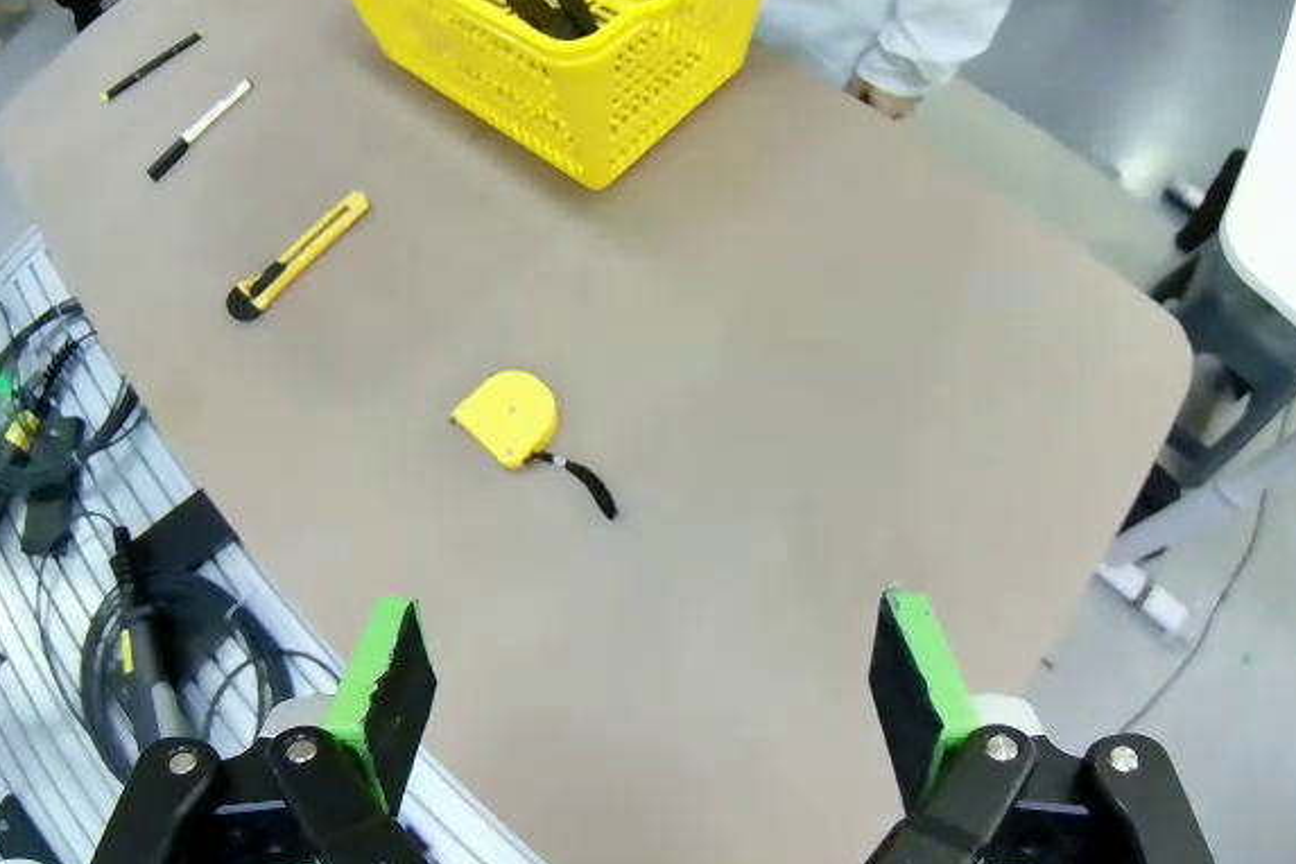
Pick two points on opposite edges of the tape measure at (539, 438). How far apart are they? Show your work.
Physical span ≈ 12.4 cm
Edge pixels: (480, 384), (617, 509)
Span in the image = √((617 − 480)² + (509 − 384)²) = 185 px
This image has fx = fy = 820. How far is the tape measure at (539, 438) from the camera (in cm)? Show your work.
Depth = focal length × physical span ÷ span in the image = 820 × 12.4 ÷ 185 = 55.0 cm
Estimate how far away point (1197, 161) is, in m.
1.79
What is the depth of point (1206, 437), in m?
1.40
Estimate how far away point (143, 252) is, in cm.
64.1
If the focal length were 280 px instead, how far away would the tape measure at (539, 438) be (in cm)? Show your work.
Depth = focal length × physical span ÷ span in the image = 280 × 12.4 ÷ 185 = 18.8 cm
